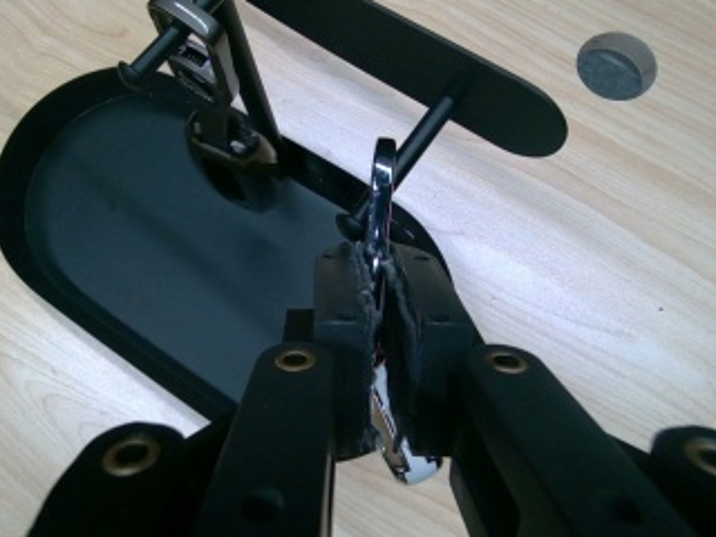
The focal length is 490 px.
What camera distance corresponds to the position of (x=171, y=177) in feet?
1.01

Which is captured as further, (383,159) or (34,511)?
(34,511)

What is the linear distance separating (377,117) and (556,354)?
18.2 cm

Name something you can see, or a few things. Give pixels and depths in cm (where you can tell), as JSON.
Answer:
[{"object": "black rack", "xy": [441, 61]}, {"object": "single silver keyring clip", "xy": [379, 191]}, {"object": "oval black tray", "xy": [54, 186], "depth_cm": 30.8}]

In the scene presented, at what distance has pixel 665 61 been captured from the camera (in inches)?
12.65

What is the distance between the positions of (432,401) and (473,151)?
0.26m

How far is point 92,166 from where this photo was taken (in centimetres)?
31.0

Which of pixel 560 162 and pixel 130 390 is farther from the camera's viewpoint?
pixel 560 162

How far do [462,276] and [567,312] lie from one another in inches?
2.49

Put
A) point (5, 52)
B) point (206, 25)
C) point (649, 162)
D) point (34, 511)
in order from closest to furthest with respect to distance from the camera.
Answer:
point (206, 25) → point (34, 511) → point (649, 162) → point (5, 52)

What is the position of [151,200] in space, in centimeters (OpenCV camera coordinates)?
(-13.3, -4.4, 30.5)

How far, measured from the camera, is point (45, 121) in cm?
29.8

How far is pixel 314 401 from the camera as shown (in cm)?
6.4

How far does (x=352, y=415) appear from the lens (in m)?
0.08

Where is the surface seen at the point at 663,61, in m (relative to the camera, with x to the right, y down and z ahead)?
(0.196, -0.133, 0.321)

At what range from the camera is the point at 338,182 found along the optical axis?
0.956 feet

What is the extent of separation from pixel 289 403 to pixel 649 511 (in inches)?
1.61

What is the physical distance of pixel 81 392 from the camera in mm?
284
